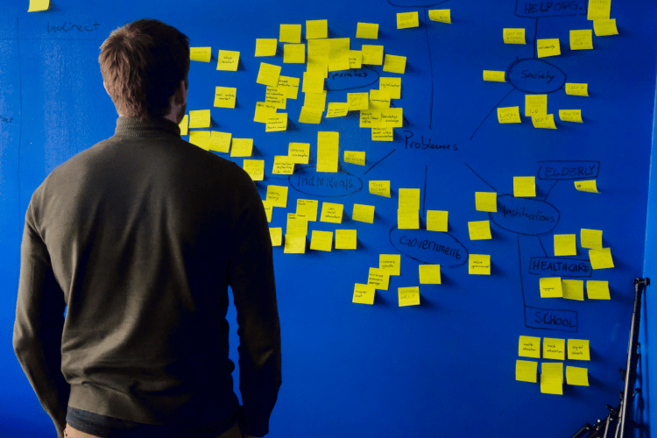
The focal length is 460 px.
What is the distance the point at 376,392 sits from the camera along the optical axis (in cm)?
197

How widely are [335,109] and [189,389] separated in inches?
52.7

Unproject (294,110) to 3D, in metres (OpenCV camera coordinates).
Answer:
(-0.14, -0.46, 1.97)

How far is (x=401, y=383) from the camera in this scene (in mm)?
1954

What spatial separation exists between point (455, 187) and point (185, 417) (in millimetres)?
1370

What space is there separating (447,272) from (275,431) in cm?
104

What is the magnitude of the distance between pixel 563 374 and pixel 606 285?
398 mm

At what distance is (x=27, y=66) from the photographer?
83.2 inches

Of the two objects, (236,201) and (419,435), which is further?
(419,435)

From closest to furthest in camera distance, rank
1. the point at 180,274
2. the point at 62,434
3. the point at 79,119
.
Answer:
1. the point at 180,274
2. the point at 62,434
3. the point at 79,119

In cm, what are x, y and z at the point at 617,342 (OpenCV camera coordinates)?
(114, 49, 182)

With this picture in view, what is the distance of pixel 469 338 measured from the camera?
1902mm

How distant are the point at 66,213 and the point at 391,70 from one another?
141 cm

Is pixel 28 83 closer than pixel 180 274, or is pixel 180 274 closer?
pixel 180 274

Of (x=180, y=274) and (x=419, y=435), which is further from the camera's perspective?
(x=419, y=435)

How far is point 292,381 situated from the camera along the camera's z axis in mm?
2021

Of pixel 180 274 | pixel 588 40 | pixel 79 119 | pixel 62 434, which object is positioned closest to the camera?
pixel 180 274

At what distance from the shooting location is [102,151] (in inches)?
35.3

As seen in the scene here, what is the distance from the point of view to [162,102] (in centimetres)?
93

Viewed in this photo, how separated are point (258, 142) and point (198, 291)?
3.93 feet

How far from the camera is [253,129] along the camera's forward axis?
2.00m

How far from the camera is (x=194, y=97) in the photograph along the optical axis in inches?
79.7

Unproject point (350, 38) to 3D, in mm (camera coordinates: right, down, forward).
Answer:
(94, -756, 1928)
